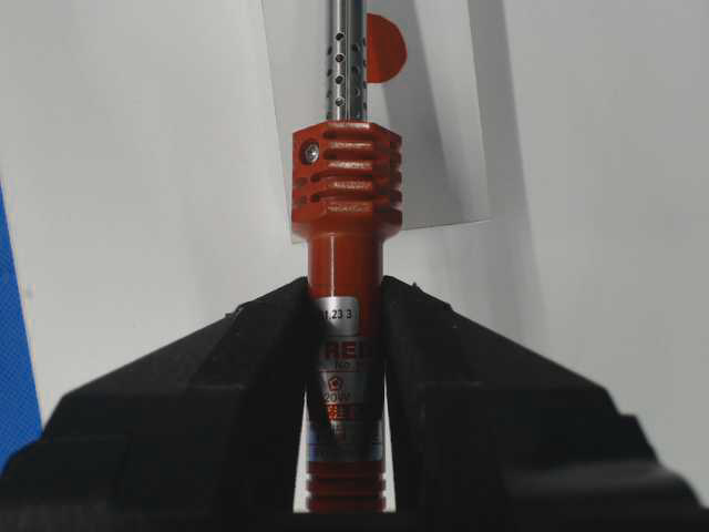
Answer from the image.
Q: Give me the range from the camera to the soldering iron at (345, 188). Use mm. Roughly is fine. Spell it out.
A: One hundred forty-nine millimetres.
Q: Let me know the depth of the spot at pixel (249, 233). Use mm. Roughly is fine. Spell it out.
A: Two hundred twelve millimetres.
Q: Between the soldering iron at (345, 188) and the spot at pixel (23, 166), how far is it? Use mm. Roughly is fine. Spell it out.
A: One hundred fifteen millimetres.
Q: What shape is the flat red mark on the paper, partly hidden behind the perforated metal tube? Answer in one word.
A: Circle
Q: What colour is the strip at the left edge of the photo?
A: The strip at the left edge is blue.
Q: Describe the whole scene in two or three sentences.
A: A red-handled tool with a perforated metal tube is held between two dark gripper fingers. Behind it are pale, paper-like surfaces, one of them with a round red mark. A strip of blue shows along the left edge.
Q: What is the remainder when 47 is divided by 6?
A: The remainder is 5.
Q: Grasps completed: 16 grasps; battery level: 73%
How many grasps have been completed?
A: 16 grasps
